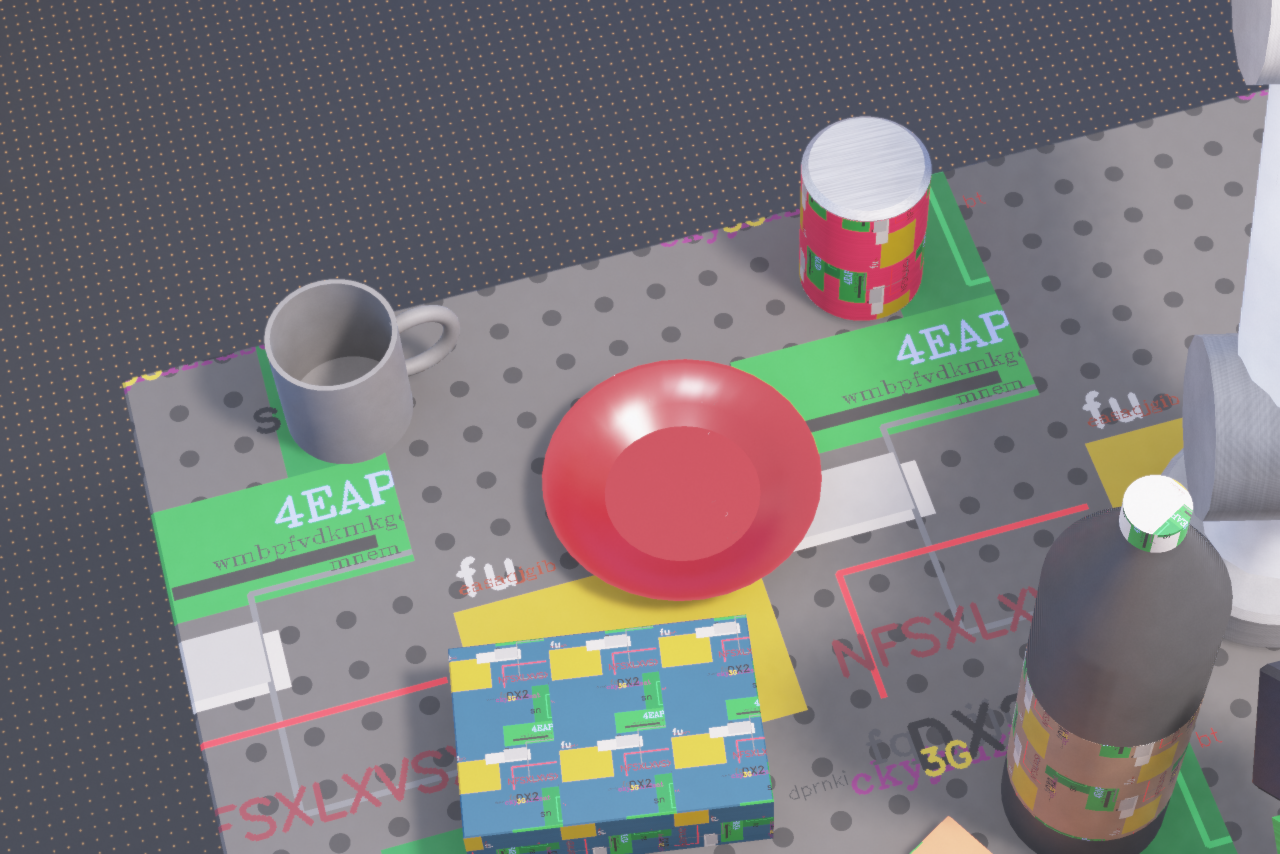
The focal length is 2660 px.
Q: Let me know whether the plate exceeds 0.2 m in width. Answer yes or no.
A: No
Q: check: width of the can < 0.2 m? Answer yes or no.
A: Yes
Q: Compute the real length of the can. (Unit: metres)
A: 0.13
Q: If I drew a straight line from the plate at (x=682, y=480) to the box at (x=612, y=741), how long would it be, in metres?
A: 0.19
